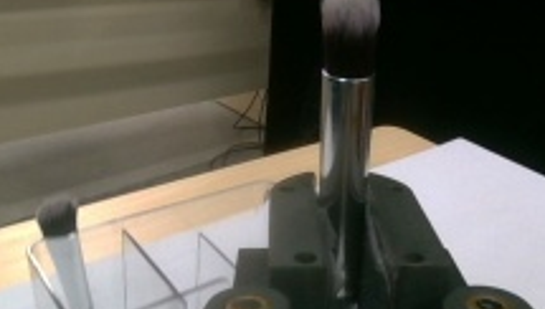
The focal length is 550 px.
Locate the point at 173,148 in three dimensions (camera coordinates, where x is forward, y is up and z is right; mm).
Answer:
(2014, 21, -359)

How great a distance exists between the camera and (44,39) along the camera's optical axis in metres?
1.361

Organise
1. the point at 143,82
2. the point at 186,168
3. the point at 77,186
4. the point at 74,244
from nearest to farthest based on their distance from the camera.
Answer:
1. the point at 74,244
2. the point at 143,82
3. the point at 77,186
4. the point at 186,168

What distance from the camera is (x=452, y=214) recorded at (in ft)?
1.591

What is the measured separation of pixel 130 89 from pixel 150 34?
0.167 m

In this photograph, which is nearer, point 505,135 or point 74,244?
point 74,244

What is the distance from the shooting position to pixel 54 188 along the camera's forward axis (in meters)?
1.682

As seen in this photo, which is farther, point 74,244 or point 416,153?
point 416,153

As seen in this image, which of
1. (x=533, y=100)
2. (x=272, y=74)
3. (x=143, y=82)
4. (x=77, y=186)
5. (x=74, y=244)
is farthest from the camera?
(x=77, y=186)

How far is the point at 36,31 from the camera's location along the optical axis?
134.2 cm

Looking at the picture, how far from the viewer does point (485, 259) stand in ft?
1.396

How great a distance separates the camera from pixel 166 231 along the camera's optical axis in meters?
0.264

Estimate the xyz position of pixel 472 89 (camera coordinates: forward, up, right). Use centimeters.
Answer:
(119.7, 14.0, 43.7)

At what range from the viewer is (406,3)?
1.313 metres

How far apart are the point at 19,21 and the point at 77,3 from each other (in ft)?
0.481

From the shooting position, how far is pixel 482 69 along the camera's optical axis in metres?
1.166

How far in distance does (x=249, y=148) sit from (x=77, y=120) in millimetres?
699

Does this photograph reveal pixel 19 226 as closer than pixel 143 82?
Yes

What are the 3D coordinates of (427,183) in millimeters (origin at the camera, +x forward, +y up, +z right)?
(533, -29, 151)

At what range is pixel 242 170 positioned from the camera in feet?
1.841

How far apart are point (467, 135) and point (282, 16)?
519 millimetres

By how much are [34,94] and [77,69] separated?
0.414 feet

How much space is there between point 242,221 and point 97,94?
4.351ft
